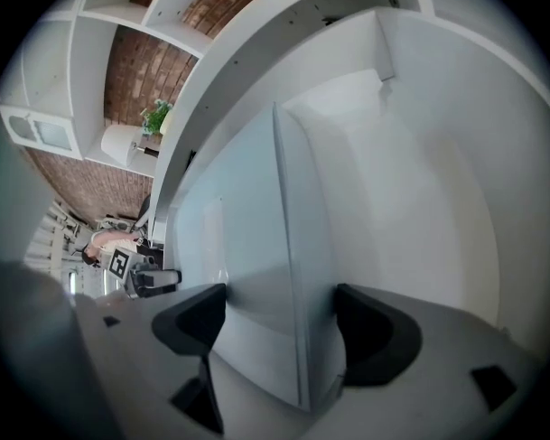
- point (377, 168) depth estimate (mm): 78
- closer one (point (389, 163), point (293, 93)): point (389, 163)
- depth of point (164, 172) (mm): 147
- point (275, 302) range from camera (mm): 66
